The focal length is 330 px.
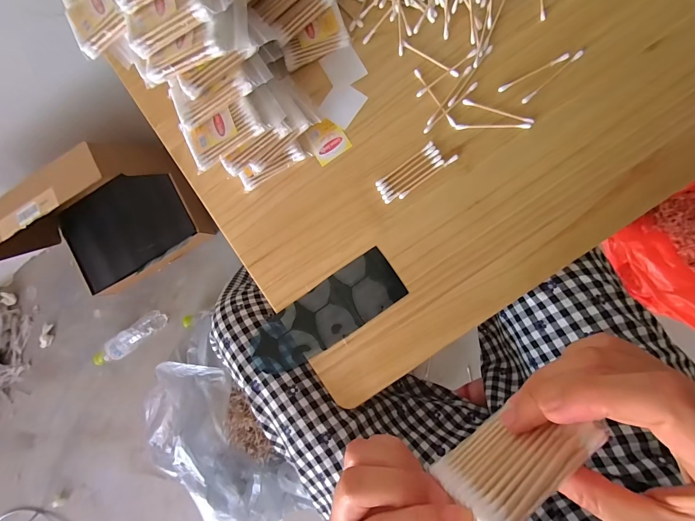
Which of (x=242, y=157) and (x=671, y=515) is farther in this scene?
(x=242, y=157)

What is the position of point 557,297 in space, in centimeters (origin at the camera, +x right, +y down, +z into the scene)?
(20.8, 3.6, 32.5)

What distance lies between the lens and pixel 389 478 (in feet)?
0.542

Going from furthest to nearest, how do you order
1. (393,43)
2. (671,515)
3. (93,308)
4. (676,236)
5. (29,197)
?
(93,308)
(676,236)
(29,197)
(393,43)
(671,515)

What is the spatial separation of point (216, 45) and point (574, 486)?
0.363 meters

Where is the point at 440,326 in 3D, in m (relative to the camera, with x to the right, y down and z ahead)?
(0.094, 0.067, 0.332)

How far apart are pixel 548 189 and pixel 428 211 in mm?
117

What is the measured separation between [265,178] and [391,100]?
6.14 inches

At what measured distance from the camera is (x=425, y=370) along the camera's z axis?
856mm

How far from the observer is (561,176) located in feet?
1.067

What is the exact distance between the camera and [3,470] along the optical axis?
100.8cm

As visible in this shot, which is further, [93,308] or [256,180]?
[93,308]

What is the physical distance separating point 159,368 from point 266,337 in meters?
0.502

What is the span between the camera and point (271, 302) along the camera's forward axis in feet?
1.174

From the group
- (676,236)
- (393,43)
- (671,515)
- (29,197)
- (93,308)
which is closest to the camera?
(671,515)

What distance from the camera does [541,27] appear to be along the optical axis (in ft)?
1.085

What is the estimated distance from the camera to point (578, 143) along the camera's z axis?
32.5 cm

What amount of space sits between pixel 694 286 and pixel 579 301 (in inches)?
24.00

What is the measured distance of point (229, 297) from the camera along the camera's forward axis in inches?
16.05

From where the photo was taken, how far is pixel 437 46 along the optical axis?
1.120 feet

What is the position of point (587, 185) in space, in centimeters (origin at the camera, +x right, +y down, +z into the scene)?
(23.6, -7.4, 32.5)

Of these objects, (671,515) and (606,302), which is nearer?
(671,515)

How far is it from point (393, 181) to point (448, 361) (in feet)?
2.059
